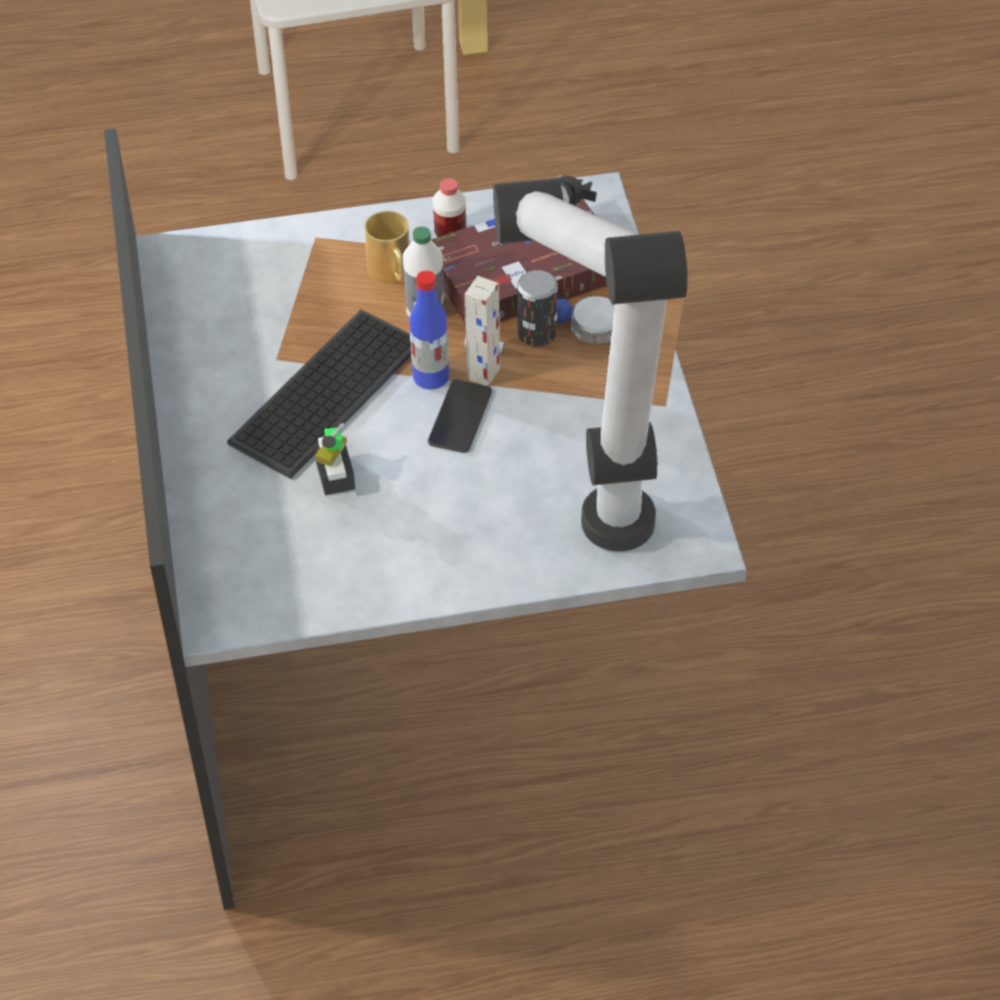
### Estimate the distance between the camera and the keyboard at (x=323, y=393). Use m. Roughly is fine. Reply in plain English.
3.7 meters, roughly.

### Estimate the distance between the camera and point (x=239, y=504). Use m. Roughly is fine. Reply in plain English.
3.5 meters, roughly.

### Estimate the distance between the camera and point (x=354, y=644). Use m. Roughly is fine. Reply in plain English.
4.3 meters, roughly.

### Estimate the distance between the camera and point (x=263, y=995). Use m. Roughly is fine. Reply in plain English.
3.8 meters, roughly.

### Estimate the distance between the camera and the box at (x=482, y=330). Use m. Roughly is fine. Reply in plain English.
3.6 meters, roughly.

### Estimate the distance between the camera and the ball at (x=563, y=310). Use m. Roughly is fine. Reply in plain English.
3.8 meters, roughly.

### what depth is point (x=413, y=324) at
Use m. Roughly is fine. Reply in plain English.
Roughly 3.6 meters from the viewpoint.

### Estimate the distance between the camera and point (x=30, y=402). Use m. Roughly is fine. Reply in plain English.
About 4.7 meters from the camera.

